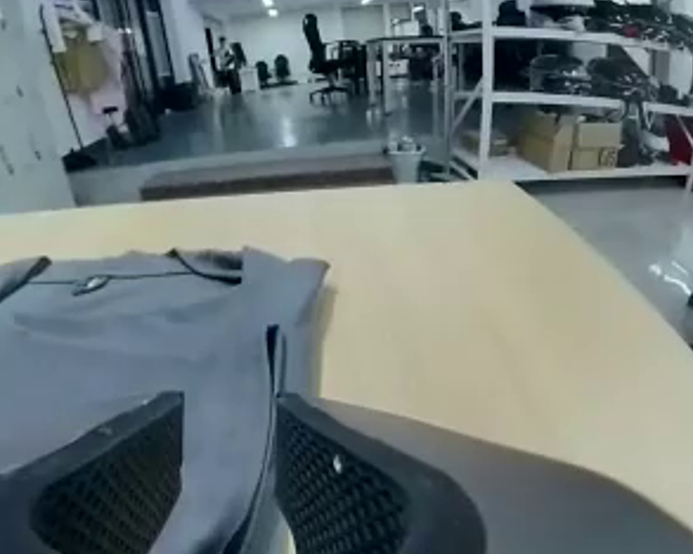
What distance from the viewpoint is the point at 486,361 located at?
25.1 cm

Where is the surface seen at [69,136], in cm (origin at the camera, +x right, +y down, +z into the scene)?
(-228.2, -118.4, 223.4)

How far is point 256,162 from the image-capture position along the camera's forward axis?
243.6 centimetres

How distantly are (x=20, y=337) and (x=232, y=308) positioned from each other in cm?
17.6

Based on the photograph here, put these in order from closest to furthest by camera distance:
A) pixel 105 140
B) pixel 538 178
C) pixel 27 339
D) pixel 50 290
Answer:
pixel 27 339 → pixel 50 290 → pixel 538 178 → pixel 105 140

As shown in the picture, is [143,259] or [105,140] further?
[105,140]

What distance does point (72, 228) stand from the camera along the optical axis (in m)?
0.42

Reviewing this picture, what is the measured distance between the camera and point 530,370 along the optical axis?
243 millimetres

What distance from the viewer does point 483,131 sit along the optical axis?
202.9cm

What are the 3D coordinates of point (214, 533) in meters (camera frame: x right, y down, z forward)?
(-0.048, 0.111, 0.131)

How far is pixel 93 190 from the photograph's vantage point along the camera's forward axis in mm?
2314

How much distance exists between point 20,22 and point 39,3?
2.662 feet

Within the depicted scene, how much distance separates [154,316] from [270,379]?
4.65 inches

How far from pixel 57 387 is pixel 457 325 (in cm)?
28.6

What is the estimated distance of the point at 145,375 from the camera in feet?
0.67

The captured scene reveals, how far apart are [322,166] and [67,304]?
2.23 metres

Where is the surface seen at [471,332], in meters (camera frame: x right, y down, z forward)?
(0.092, 0.041, 0.274)

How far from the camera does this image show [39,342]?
20.4 centimetres

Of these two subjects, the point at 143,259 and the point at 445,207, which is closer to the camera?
the point at 143,259

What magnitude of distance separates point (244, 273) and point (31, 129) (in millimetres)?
2378

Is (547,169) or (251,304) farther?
(547,169)

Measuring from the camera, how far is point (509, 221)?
1.364 ft

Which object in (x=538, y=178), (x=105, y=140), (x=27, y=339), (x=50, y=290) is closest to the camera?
(x=27, y=339)
